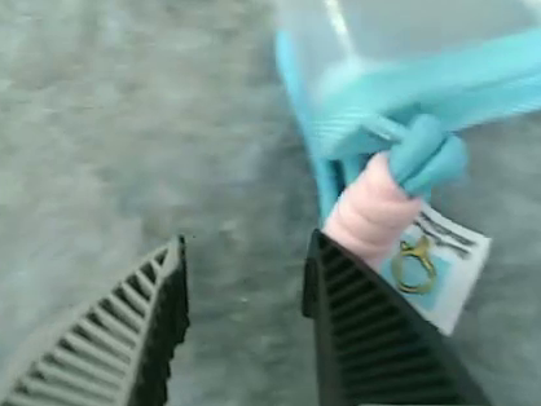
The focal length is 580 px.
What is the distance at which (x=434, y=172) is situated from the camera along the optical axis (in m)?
0.118

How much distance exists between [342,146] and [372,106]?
0.012 m

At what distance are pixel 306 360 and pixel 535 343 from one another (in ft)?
0.184

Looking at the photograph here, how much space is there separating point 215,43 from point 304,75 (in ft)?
0.096

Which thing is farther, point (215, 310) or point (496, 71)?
point (215, 310)

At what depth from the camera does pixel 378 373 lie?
0.306 ft

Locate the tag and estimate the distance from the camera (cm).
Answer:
(466, 247), 15.2 cm

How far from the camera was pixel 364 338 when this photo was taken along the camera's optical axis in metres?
0.100

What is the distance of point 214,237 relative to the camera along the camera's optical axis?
0.509 feet

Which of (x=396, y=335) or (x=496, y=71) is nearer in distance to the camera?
(x=396, y=335)

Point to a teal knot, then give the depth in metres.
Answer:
[425, 153], 0.117 metres

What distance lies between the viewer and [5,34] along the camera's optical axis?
171 millimetres

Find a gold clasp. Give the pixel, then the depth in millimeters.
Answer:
[412,267], 151 millimeters

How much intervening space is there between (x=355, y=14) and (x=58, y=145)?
0.093m

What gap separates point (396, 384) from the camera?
0.298ft

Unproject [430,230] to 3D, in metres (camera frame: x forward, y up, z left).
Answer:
(0.153, -0.007, -0.041)

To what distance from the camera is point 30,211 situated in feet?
0.518

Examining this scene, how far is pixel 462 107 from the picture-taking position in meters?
0.131

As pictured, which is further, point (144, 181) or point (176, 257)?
point (144, 181)

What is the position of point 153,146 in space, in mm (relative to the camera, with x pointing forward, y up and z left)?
(162, 16, 33)
